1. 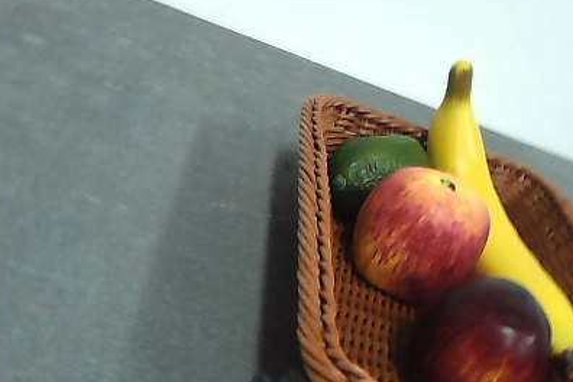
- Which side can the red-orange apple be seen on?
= right
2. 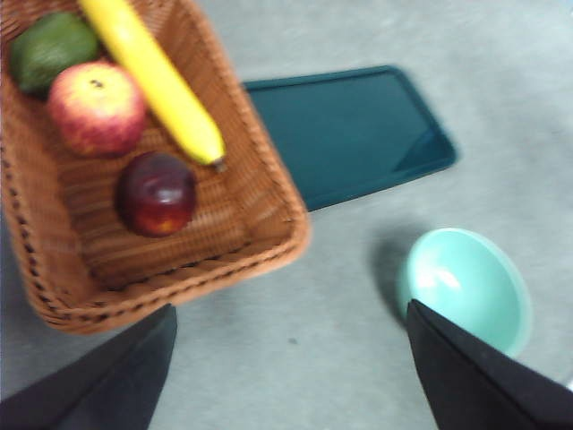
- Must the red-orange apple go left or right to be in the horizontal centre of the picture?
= right
